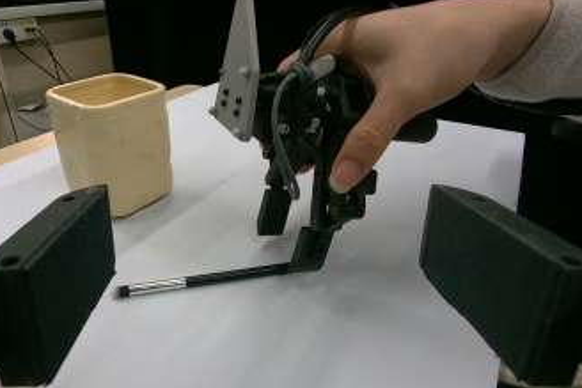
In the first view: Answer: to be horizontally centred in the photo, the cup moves right.
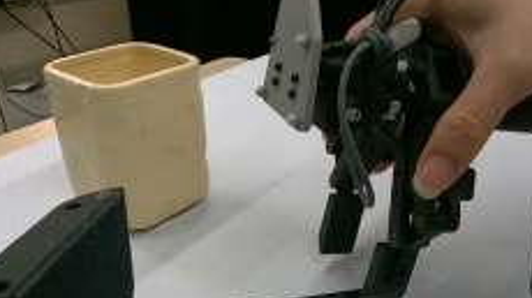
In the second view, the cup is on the left.
